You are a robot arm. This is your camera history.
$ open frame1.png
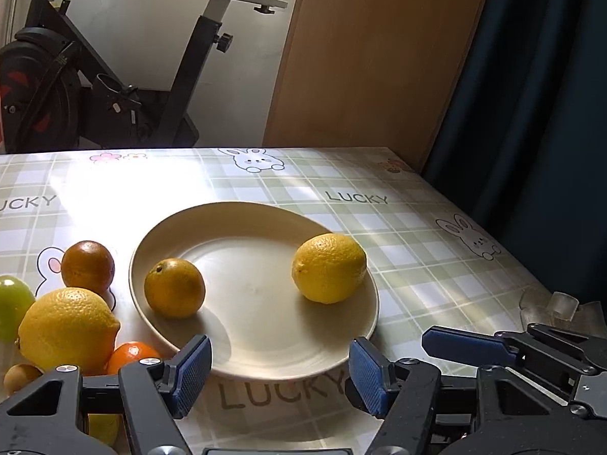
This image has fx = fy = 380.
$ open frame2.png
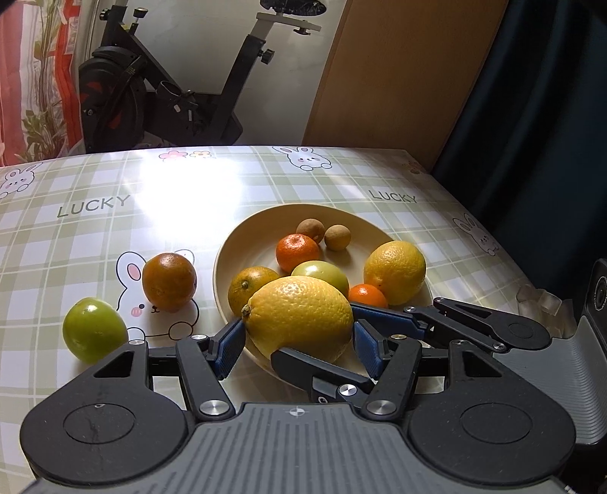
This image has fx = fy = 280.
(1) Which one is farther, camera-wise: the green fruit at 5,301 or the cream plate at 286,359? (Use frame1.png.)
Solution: cream plate
